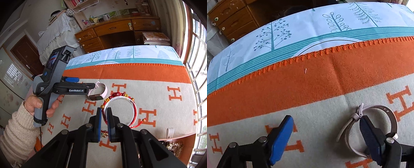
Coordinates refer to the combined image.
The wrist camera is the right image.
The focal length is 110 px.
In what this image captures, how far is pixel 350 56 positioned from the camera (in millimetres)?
159

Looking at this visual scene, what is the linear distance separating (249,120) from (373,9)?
34.8 centimetres

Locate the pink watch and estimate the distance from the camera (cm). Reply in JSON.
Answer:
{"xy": [386, 123], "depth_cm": 11.4}

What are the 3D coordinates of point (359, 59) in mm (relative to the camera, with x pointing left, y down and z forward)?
(-72, -37, 154)

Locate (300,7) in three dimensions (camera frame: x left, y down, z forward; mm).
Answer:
(120, -714, 879)

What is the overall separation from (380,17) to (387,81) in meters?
0.164

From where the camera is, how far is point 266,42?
0.203 meters

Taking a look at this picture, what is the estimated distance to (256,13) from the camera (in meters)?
0.733

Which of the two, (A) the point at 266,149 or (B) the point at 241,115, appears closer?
(A) the point at 266,149

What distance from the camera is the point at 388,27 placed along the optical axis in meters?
0.172

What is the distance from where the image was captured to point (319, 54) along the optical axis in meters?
0.168

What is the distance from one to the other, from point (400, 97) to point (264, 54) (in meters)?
0.235

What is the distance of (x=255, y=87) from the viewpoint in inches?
6.63

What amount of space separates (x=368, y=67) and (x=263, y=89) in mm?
162

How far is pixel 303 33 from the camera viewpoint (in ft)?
0.635

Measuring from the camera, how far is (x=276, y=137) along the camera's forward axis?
78 mm

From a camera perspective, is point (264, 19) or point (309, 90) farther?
point (264, 19)

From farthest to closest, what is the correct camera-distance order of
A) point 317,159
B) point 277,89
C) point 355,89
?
point 277,89, point 355,89, point 317,159
